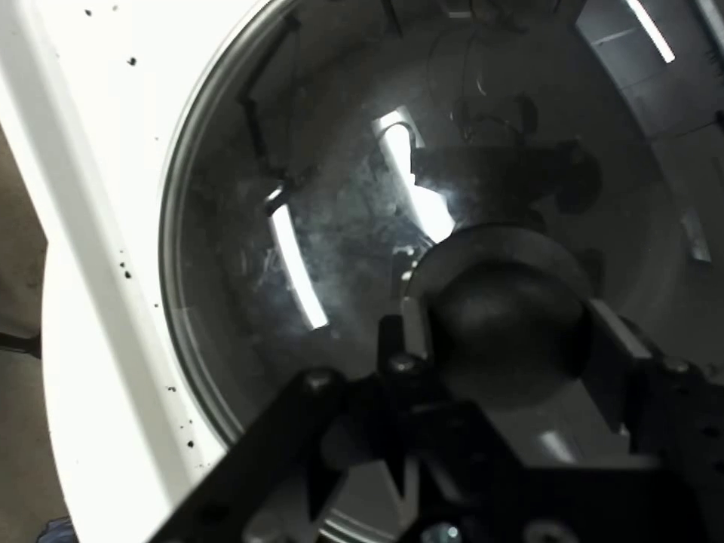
distance from camera to the spot at (578, 121): 26cm
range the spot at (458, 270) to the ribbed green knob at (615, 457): no ribbed green knob in view
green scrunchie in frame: nope
